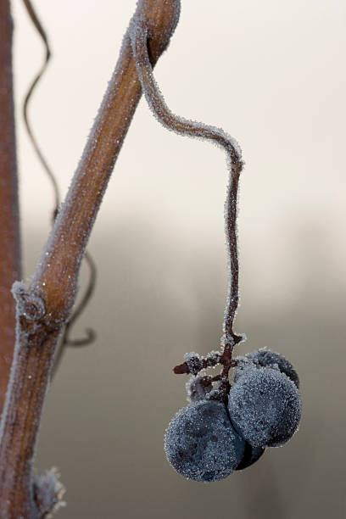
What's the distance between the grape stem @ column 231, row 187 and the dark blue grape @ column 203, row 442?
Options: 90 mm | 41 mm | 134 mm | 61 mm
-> 41 mm
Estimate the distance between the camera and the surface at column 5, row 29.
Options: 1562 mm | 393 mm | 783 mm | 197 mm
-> 197 mm
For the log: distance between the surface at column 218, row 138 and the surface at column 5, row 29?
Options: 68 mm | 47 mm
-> 68 mm
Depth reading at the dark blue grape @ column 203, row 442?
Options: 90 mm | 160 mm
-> 160 mm
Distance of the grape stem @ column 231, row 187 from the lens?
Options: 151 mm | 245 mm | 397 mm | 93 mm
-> 151 mm
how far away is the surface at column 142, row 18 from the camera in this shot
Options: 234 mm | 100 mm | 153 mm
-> 153 mm
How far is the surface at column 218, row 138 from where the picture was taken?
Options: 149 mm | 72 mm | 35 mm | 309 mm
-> 149 mm
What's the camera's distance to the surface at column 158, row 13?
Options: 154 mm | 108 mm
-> 154 mm
